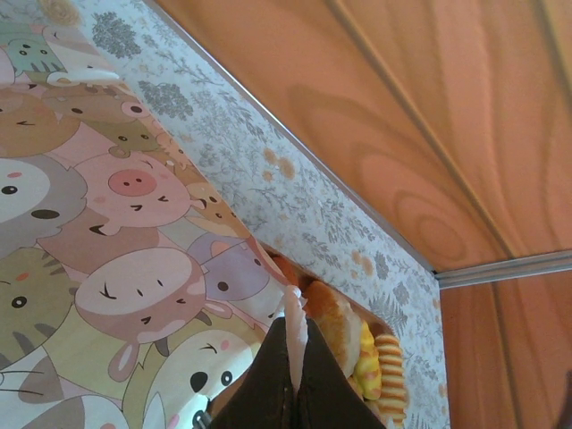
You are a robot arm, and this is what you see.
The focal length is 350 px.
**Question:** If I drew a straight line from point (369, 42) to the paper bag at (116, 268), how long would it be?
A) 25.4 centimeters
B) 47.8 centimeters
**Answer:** B

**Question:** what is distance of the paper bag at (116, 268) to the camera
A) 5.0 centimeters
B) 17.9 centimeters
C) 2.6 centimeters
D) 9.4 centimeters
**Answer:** B

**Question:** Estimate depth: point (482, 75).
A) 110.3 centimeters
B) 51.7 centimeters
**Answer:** B

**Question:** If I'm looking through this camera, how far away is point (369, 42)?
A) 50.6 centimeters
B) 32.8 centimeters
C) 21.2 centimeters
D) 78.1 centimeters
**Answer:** A

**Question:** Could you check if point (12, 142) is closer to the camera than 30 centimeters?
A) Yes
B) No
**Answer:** A

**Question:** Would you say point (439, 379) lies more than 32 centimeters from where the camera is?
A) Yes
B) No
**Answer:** A

